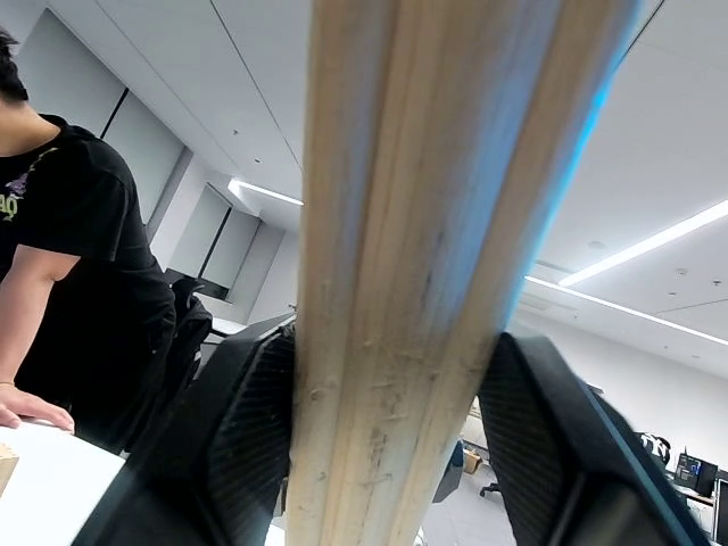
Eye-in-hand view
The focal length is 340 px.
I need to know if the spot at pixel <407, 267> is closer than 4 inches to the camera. Yes.
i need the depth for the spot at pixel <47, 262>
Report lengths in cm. Approximately 70.9 centimeters.
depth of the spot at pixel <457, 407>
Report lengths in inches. Approximately 3.2 inches.
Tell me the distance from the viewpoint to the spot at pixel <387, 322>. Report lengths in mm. Approximately 67 millimeters.
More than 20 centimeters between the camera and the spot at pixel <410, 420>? No.
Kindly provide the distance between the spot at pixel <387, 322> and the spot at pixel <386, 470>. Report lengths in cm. Approximately 4.4 centimeters.
